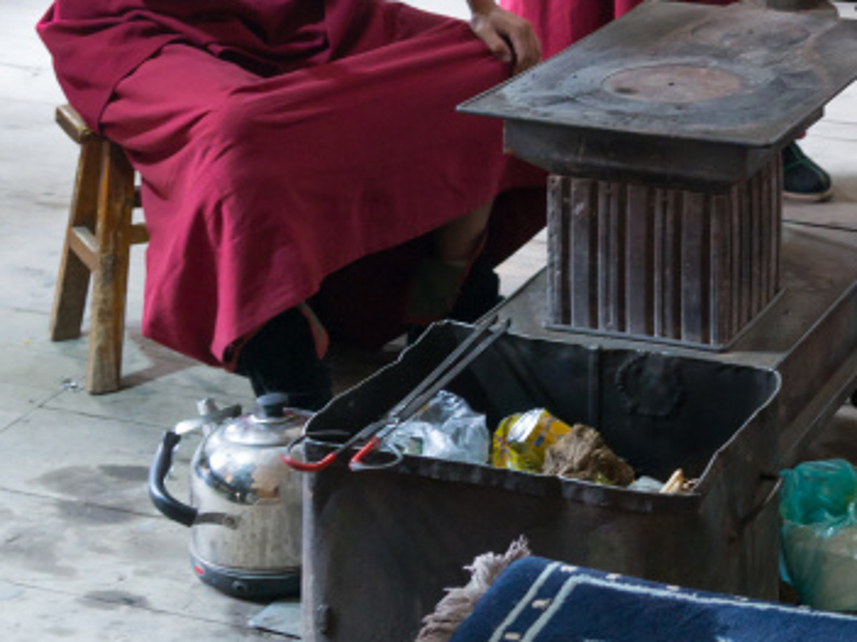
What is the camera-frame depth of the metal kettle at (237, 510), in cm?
253.7
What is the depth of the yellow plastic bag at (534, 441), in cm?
244.7
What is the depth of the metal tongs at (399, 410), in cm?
235.9
